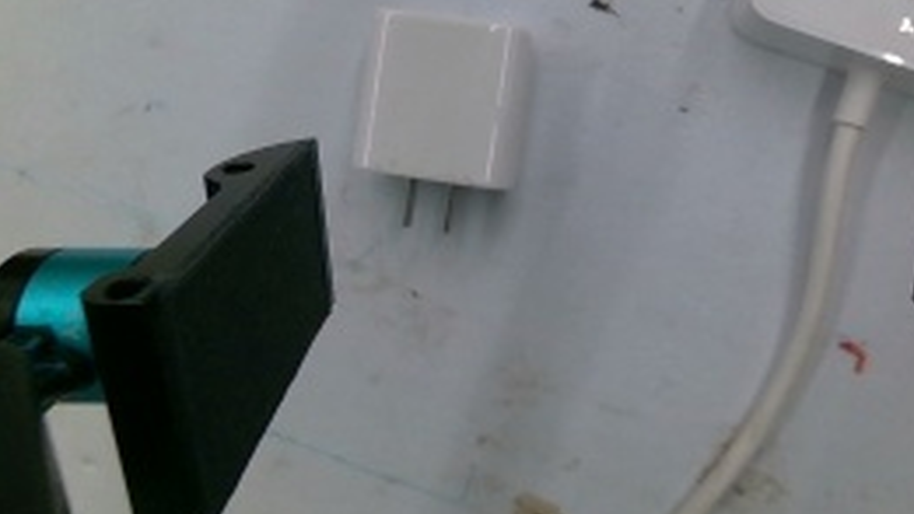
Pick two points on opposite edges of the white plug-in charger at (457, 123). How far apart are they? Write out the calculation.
True span ≈ 4.7 cm
Opposite edges: (362, 112), (522, 132)
Span in the image = √((522 - 362)² + (132 - 112)²) = 161 px
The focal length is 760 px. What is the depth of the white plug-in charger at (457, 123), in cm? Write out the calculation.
Distance from the camera = focal length · true span / span in the image = 760 · 4.7 / 161 = 22.2 cm
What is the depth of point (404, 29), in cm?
22.2
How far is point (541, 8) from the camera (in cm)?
24.4
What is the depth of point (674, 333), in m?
0.240
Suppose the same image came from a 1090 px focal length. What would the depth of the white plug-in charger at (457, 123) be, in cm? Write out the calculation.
Distance from the camera = focal length · true span / span in the image = 1090 · 4.7 / 161 = 31.8 cm
